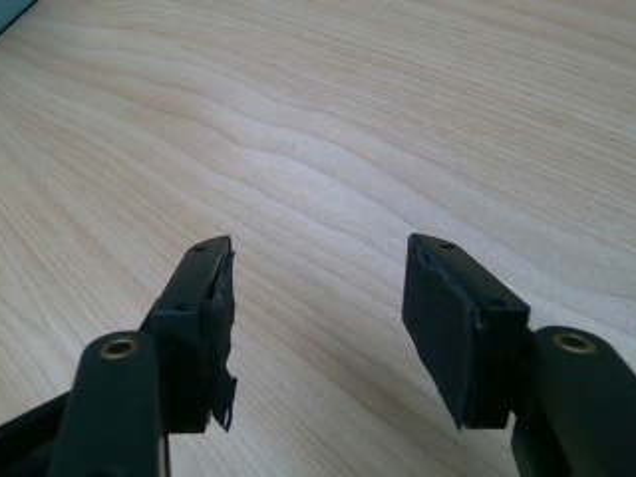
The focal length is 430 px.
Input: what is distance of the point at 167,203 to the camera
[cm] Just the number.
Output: 17.4
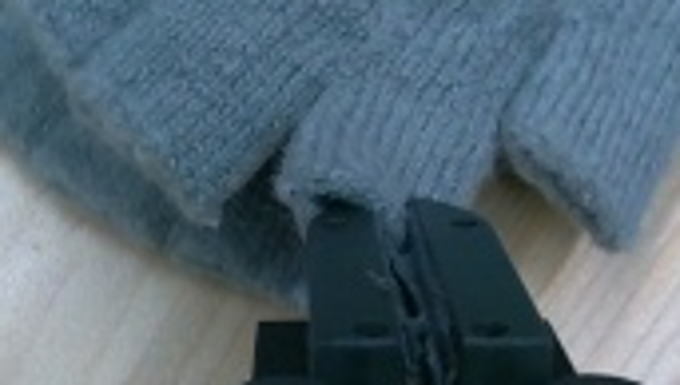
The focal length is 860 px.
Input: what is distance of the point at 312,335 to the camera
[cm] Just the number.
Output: 8.2
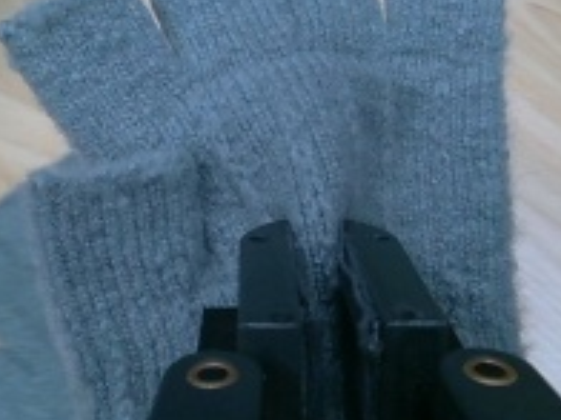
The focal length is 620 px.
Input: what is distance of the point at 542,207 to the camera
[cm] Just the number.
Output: 21.5
